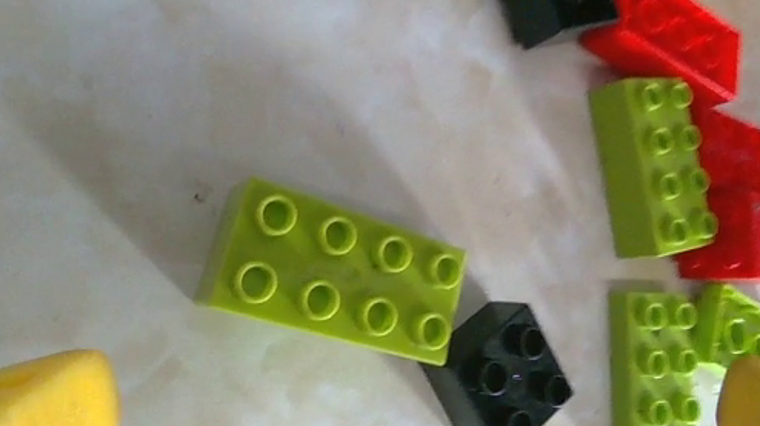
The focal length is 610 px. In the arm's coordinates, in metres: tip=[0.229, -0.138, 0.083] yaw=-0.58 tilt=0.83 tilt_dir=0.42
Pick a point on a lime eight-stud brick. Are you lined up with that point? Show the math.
Lime eight-stud brick: at (334, 282)
Where the gripper would land if lowered vertically: (269, 348)
Gap right in the picture ≈ 0.009 m
Gap up in the picture ≈ 0.017 m
Picture right, in the arm's axes = (cos(yaw), sin(yaw)) = (cos(-0.58), sin(-0.58)) = (0.836, -0.548)
Picture up, in the arm's axes = (-sin(yaw), cos(yaw)) = (0.548, 0.836)
Move = gap right · picture right + gap up · picture up = 0.009 · (0.836, -0.548) + 0.017 · (0.548, 0.836) = (0.017, 0.009) m
Goal = tip + move = (0.229, -0.138) + (0.017, 0.009) = (0.246, -0.129) m
Length of the move = √(0.017² + 0.009²) = 0.019 m
Lined up (within 0.02 m)? 0.019 < 0.02, so yes
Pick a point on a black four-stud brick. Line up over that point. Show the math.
Black four-stud brick: at (508, 379)
Where the gripper would land if lowered vertically: (269, 348)
Gap right in the picture ≈ 0.059 m
Gap up in the picture ≈ -0.008 m
Picture right, in the arm's axes = (cos(yaw), sin(yaw)) = (cos(-0.58), sin(-0.58)) = (0.836, -0.548)
Picture up, in the arm's axes = (-sin(yaw), cos(yaw)) = (0.548, 0.836)
Move = gap right · picture right + gap up · picture up = 0.059 · (0.836, -0.548) + (-0.008) · (0.548, 0.836) = (0.045, -0.039) m
Goal = tip + move = (0.229, -0.138) + (0.045, -0.039) = (0.274, -0.177) m
Length of the move = √(0.045² + (-0.039)²) = 0.060 m
Lined up before moving (within 0.02 m)? 0.060 ≥ 0.02, so no
